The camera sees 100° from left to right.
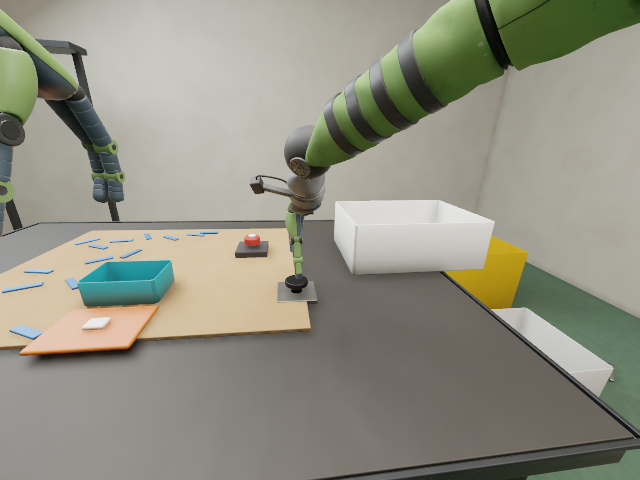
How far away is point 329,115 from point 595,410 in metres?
0.525

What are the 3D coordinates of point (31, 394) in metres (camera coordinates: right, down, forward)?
(-0.387, 0.207, 0.363)

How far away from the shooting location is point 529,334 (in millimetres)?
1368

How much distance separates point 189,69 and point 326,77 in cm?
125.3

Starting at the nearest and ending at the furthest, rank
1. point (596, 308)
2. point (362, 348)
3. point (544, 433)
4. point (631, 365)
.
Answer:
point (544, 433), point (362, 348), point (631, 365), point (596, 308)

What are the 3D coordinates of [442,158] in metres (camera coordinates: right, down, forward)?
(1.373, -0.913, 3.032)

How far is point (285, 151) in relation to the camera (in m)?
0.399

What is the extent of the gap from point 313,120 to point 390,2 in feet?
4.011

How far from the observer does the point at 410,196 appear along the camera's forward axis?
3.138 metres

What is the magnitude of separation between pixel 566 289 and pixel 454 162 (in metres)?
1.626

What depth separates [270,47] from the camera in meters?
2.467

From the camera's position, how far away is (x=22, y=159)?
8.258ft

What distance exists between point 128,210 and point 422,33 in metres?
3.283

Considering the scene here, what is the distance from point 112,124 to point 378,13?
2663 millimetres

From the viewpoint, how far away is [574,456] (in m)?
0.310

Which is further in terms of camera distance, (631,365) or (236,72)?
(236,72)

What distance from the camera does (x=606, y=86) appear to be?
197.0cm

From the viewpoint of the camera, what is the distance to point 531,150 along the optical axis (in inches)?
101.29

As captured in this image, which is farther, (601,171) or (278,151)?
(278,151)

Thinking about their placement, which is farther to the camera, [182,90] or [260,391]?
[182,90]

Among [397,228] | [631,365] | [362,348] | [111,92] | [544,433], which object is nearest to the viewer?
[544,433]

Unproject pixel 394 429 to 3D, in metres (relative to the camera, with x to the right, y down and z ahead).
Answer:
(0.092, 0.233, 0.333)

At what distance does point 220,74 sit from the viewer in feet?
8.166
